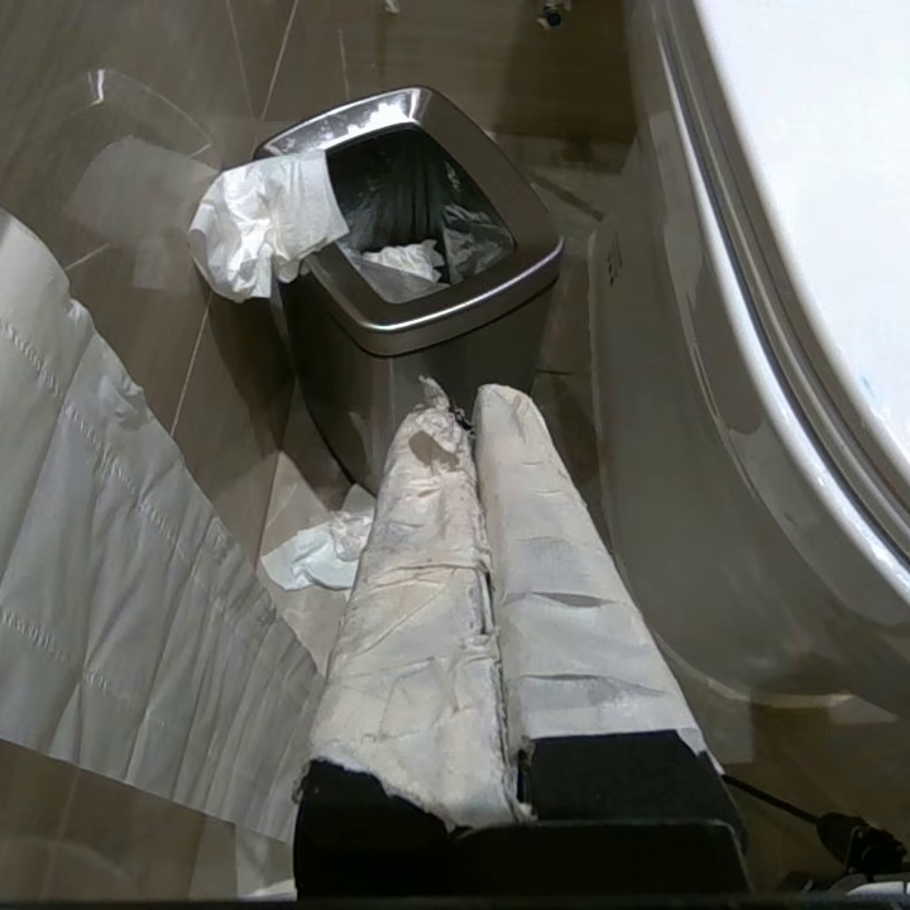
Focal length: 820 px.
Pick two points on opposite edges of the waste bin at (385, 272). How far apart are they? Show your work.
Actual size ≈ 22.6 cm
Edges: (289, 337), (525, 179)
Size in pixels = √((525 - 289)² + (337 - 179)²) = 284 px
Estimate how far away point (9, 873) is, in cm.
38.2
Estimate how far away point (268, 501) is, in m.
0.85
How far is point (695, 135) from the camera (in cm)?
45.7
